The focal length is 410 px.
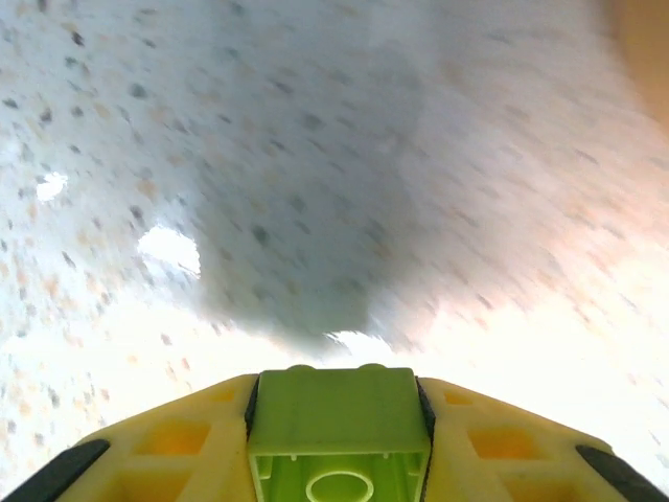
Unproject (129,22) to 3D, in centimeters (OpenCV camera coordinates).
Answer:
(-3.8, -4.2, 7.4)

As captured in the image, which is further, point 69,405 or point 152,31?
point 69,405

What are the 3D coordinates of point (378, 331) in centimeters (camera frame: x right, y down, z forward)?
(1.2, 2.2, 11.2)

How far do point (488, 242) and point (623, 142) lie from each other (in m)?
0.038

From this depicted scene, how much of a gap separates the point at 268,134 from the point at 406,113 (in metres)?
0.030

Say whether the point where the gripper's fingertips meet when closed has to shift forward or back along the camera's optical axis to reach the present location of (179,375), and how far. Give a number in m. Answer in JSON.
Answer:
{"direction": "forward", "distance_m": 0.020}

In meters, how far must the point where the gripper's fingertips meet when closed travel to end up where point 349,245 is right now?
0.036

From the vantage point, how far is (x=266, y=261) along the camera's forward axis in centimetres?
9.9

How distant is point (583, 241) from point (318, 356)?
0.077 meters

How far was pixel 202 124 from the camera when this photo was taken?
8.4 centimetres

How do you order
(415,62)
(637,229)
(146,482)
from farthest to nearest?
(637,229)
(415,62)
(146,482)

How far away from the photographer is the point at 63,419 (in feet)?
0.381

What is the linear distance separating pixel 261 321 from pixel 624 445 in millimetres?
142

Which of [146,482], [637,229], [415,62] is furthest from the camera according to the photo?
[637,229]

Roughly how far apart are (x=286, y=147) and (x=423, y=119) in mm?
30

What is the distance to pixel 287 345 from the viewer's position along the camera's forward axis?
112 millimetres

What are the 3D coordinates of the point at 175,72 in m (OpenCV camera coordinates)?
(-0.031, -0.035, 0.079)

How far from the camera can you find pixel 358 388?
0.267 feet

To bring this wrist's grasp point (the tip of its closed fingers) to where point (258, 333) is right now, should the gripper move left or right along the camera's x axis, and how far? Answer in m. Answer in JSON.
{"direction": "left", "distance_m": 0.022}

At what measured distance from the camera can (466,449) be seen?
0.061m

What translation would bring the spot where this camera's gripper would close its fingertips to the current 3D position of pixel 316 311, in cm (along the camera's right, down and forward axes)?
(-0.6, -1.8, 1.4)

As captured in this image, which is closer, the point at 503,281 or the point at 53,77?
the point at 53,77

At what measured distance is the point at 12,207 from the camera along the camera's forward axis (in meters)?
0.087

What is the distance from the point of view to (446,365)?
0.121 meters

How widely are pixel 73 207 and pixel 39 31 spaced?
34mm

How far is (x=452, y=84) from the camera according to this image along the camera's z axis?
0.085 m

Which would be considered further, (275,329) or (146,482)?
(275,329)
